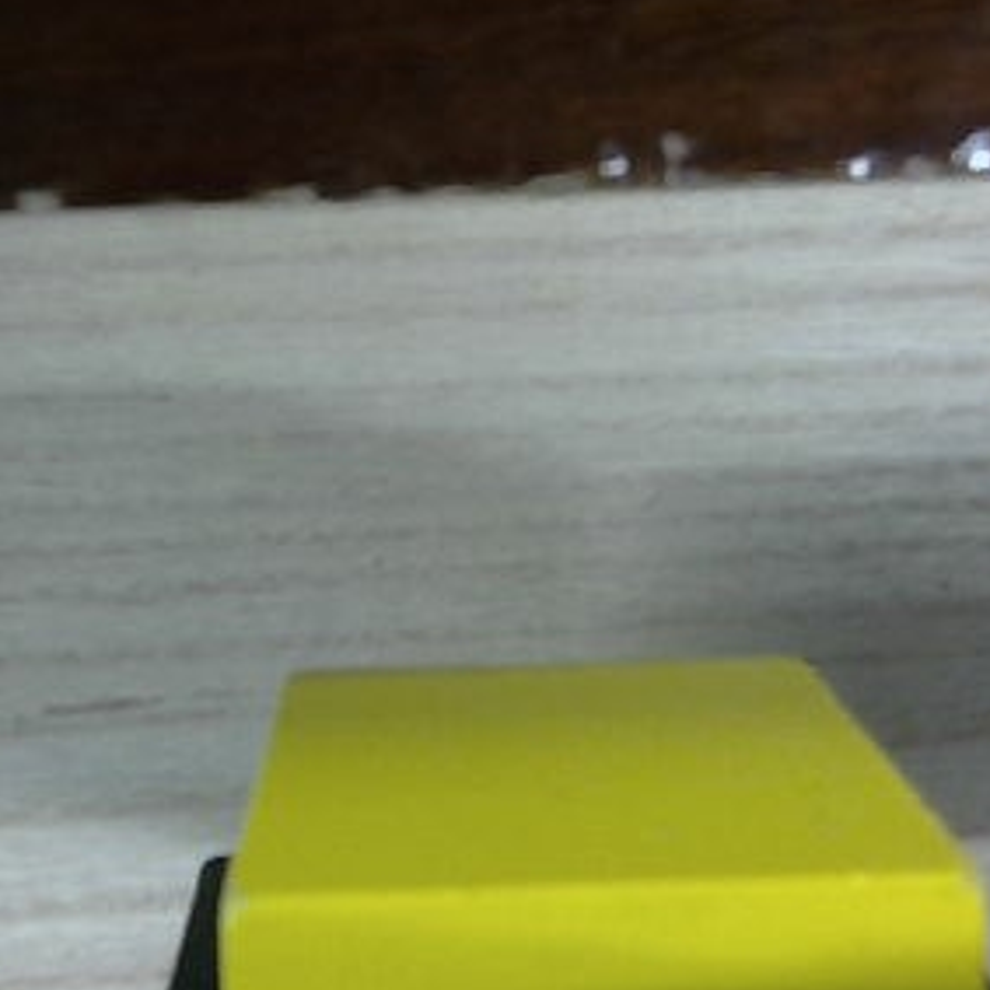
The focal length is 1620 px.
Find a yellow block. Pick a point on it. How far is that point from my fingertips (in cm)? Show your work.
Where the fingertips would meet: pixel (551, 938), depth ≈ 16.0 cm
Yellow block: pixel (582, 925), depth ≈ 10.6 cm
Ahead = object depth - fingertip depth = 10.6 - 16.0 = -5.4 cm
Right of the fingertips ≈ -0.2 cm
Down from the fingertips ≈ -2.0 cm
Total distance = sqrt(ahead^2 + right^2 + down^2) = sqrt((-5.4)^2 + (-0.2)^2 + (-2.0)^2) = 5.8 cm
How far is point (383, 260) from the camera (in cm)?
20.4
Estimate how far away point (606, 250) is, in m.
0.205
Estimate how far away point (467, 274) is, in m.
0.205
